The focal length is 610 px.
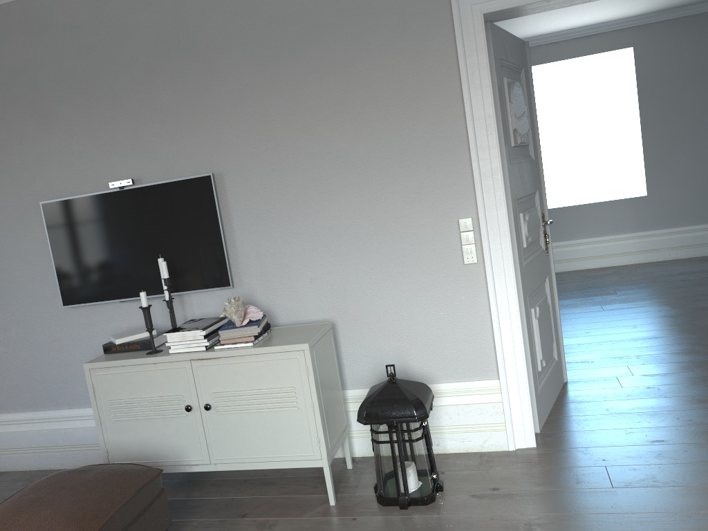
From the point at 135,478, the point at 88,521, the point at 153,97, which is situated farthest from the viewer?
the point at 153,97

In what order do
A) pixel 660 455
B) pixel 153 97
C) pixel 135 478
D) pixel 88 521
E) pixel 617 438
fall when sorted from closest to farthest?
pixel 88 521, pixel 135 478, pixel 660 455, pixel 617 438, pixel 153 97

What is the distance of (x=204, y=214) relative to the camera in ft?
10.5

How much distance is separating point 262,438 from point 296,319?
2.20ft

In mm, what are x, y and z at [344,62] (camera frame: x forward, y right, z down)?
(2950, -45, -957)

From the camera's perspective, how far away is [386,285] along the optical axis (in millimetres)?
3075

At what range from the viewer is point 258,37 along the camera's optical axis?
303cm

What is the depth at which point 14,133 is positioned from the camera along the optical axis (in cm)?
343

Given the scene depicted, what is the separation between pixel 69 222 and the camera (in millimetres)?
3394

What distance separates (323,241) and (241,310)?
21.8 inches

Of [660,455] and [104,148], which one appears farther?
[104,148]

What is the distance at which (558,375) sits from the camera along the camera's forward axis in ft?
12.0

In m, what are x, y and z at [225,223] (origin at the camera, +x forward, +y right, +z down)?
(3.22, -0.67, -0.20)

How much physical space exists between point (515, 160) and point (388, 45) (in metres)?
0.88

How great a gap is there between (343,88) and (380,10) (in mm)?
392

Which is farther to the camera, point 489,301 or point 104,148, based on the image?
point 104,148

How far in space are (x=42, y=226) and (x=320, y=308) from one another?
168 centimetres

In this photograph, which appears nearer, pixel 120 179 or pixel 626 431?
pixel 626 431

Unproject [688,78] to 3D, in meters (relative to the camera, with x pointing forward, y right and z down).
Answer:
(6.74, 3.68, -2.01)

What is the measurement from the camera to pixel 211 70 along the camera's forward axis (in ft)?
10.2

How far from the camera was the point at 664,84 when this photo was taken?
22.3 ft

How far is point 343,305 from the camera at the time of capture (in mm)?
3143

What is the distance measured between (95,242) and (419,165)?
1827mm
